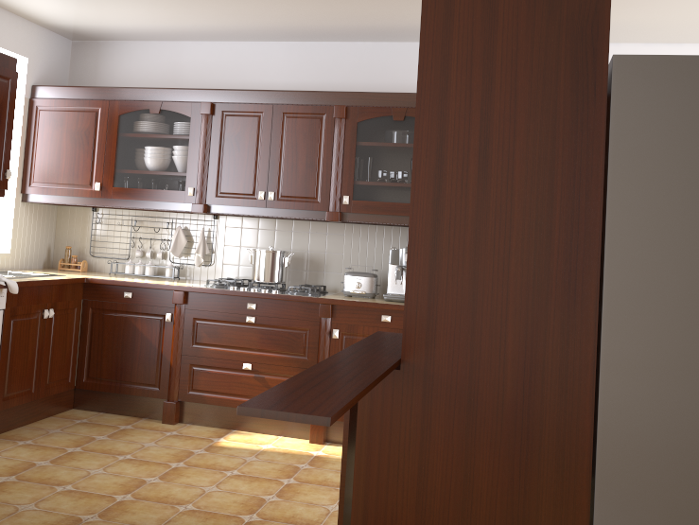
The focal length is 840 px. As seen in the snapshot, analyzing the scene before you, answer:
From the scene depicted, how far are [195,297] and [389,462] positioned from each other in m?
2.61

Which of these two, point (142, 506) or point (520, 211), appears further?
point (142, 506)

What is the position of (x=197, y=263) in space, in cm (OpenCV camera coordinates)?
(-101, 1, 551)

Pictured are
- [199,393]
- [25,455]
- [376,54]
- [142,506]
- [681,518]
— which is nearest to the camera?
[681,518]

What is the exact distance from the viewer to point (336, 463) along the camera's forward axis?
444 cm

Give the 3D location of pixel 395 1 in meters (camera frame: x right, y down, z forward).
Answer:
(0.25, -1.40, 4.39)

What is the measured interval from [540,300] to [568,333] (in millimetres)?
122

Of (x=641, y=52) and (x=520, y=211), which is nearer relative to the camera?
(x=520, y=211)

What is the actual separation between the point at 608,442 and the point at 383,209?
2.56 metres

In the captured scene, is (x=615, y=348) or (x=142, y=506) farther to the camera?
(x=142, y=506)

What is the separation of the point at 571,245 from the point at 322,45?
3.32m

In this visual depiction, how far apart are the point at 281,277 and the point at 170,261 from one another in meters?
0.93

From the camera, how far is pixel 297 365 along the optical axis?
4.87 m

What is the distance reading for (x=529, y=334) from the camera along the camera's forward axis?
8.33 ft

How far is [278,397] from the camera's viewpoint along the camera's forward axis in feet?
6.08

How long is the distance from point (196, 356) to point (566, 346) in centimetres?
293

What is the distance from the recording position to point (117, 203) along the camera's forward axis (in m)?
5.24

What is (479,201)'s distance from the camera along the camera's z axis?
256 centimetres

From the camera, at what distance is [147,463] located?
13.6 ft

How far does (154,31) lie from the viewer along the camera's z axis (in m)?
5.37

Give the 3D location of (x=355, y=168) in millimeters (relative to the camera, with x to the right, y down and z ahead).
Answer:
(34, -552, 4907)

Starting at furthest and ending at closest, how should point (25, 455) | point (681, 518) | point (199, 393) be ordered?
point (199, 393) > point (25, 455) > point (681, 518)

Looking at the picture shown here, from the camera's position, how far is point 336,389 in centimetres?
201
